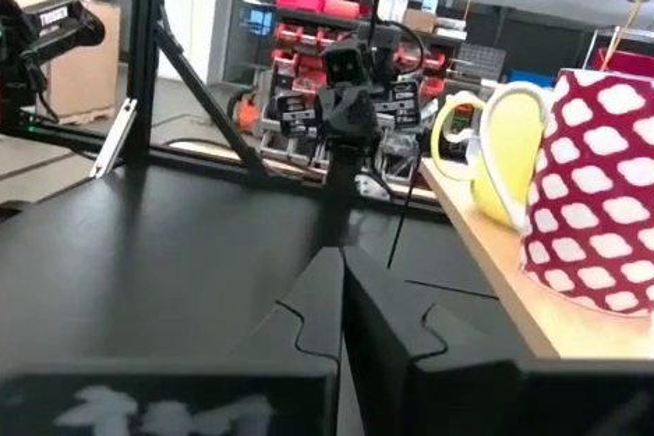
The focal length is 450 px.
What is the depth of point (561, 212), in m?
0.213
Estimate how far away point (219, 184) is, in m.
0.766
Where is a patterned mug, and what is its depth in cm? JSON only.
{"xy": [635, 183], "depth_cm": 18.9}
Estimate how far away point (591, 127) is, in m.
0.198
